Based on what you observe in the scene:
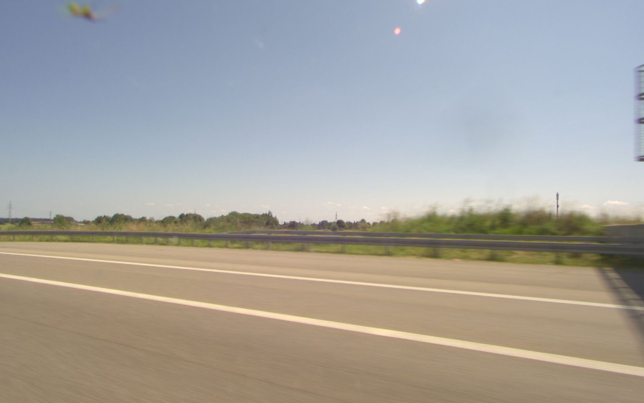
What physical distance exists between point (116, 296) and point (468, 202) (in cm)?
1607

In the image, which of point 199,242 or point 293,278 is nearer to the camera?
point 293,278

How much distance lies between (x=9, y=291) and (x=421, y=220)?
1624cm

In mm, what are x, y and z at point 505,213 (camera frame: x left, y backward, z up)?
(-7871, -17911, -515)

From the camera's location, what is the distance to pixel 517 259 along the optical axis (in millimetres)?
14795

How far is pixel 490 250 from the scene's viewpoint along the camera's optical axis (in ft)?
48.0

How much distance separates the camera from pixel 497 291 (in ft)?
28.3

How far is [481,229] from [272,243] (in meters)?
11.2

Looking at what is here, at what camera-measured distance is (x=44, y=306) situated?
263 inches

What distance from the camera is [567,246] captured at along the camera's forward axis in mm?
13544

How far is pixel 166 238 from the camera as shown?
22.8 m

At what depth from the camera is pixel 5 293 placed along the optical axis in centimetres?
773

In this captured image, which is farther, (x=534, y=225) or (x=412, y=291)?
(x=534, y=225)

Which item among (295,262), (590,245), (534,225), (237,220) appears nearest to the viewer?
(295,262)

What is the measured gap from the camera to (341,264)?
43.3 feet

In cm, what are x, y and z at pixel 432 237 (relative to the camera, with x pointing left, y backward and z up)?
(-423, -1586, -134)

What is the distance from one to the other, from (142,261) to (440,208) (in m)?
13.7

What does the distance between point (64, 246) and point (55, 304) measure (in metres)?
17.4

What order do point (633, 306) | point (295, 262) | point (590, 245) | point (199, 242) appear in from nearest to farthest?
point (633, 306), point (295, 262), point (590, 245), point (199, 242)

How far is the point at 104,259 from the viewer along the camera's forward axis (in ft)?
47.3

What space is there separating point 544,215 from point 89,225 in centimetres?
3023

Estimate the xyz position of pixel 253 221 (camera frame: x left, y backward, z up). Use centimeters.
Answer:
(462, -2695, -131)

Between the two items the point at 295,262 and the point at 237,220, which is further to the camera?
the point at 237,220
